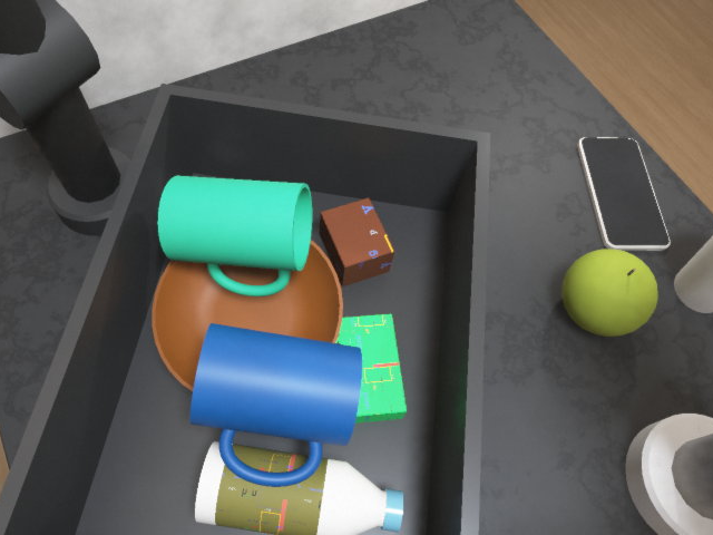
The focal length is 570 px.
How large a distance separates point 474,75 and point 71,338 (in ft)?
1.81

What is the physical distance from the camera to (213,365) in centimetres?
38.4

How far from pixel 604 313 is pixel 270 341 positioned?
30.2cm

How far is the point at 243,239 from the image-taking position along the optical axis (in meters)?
0.44

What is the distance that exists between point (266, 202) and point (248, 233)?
27mm

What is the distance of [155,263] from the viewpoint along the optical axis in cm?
53.8

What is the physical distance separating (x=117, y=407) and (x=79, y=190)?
0.20m

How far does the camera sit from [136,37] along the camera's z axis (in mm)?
601

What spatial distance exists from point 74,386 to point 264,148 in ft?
0.91

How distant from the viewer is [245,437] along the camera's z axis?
49.3cm

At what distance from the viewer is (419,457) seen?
19.58 inches

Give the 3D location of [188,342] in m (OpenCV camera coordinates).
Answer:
(-0.148, 0.066, 0.504)

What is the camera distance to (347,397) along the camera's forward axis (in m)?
0.39

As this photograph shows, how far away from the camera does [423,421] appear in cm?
51.2

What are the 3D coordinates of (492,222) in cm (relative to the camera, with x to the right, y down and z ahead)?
(14.6, -4.8, 61.8)

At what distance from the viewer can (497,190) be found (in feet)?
2.10

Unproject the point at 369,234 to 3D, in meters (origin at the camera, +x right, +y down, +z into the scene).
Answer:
(0.012, -0.031, 0.544)

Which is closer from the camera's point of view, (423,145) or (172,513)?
(172,513)

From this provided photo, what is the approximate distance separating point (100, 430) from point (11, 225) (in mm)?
246
